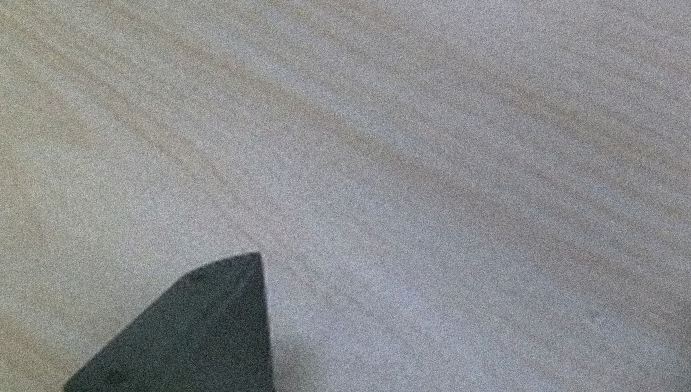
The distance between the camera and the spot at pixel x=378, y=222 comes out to 11.9 cm.
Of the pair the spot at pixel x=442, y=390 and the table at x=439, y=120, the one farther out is the table at x=439, y=120.
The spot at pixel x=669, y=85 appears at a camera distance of 12.8 cm.
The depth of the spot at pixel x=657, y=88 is 12.8 cm.
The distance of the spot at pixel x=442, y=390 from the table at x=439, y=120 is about 5.7 cm.
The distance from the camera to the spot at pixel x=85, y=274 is 12.2 cm.
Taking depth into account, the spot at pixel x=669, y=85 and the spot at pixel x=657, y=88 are 0.3 cm apart.
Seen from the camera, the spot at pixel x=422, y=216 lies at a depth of 11.9 cm.
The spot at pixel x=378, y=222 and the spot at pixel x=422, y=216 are 0.8 cm apart.
